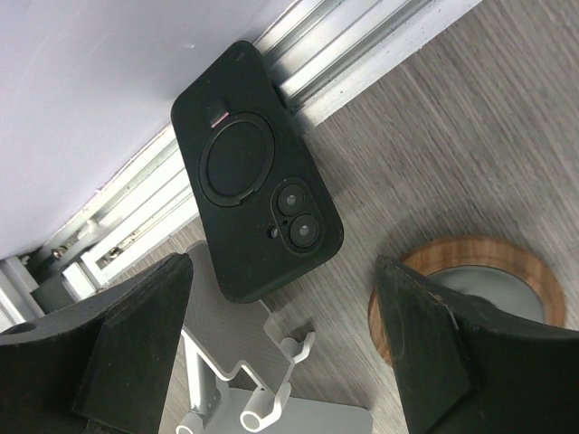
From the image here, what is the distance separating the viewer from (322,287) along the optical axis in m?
0.212

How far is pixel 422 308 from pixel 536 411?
42 mm

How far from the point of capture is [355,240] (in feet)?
0.651

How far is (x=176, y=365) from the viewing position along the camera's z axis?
0.877 ft

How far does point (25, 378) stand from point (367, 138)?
0.541 ft

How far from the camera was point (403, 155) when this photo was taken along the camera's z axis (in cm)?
17.9

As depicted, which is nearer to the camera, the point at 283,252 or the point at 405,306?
the point at 405,306

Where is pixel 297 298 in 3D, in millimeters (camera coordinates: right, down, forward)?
(4, 49, 220)

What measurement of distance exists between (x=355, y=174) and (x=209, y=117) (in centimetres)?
9.6

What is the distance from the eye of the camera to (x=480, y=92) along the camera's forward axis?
0.530 ft

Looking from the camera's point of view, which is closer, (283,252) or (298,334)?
(283,252)

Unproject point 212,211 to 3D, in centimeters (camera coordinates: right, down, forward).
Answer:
(-4.4, -0.5, 20.2)

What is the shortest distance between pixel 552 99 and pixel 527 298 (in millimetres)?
93

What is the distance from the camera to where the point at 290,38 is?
0.218m

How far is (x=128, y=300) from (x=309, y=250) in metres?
0.088

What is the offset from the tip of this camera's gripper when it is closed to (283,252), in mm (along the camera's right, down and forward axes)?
(0, -2, 21)

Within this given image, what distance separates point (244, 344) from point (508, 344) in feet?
0.494

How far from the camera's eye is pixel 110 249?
28.4 cm

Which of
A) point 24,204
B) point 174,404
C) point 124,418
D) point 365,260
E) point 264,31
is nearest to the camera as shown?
point 124,418

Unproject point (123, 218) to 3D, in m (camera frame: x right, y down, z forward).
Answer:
(-0.141, -0.001, 0.300)

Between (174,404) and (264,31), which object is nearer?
(264,31)

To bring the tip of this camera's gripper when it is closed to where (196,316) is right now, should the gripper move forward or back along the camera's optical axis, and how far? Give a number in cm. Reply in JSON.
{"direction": "forward", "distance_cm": 3.0}

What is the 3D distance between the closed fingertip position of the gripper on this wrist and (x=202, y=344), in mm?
62

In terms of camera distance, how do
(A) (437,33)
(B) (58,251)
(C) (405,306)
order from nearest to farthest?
(C) (405,306), (A) (437,33), (B) (58,251)

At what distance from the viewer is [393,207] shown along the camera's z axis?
0.187 meters

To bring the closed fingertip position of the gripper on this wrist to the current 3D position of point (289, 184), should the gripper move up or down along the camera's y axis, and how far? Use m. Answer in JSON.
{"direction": "up", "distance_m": 0.035}

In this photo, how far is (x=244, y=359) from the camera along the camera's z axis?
0.185 m
